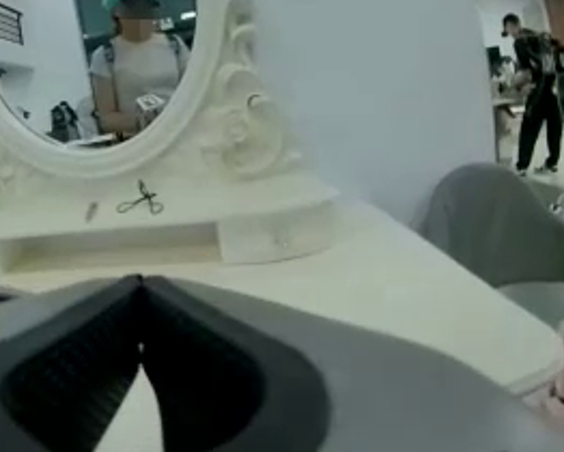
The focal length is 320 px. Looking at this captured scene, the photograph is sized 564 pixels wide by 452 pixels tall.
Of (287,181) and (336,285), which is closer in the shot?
(336,285)

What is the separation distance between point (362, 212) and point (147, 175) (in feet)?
1.311

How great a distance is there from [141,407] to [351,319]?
230 millimetres

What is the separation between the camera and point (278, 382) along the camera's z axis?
6.8 cm

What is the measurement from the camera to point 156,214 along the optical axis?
1.509 ft

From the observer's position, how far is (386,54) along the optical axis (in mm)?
590

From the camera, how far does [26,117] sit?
466 mm

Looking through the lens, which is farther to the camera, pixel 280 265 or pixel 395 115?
pixel 395 115

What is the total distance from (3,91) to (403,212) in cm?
84.8

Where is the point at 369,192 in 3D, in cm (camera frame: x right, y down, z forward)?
(17.1, -6.0, 67.7)

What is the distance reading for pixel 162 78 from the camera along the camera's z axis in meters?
0.502

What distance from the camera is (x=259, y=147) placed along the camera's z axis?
0.557 metres

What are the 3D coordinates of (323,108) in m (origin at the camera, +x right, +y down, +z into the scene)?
(0.085, -0.207, 0.596)

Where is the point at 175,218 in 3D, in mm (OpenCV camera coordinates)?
(-145, -6, 448)

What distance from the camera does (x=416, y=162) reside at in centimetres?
68.1

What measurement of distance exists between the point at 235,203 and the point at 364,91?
1.089 feet

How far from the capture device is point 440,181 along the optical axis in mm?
703

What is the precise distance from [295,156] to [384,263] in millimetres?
226

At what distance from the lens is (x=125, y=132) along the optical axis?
52.3cm

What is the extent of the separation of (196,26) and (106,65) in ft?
0.630
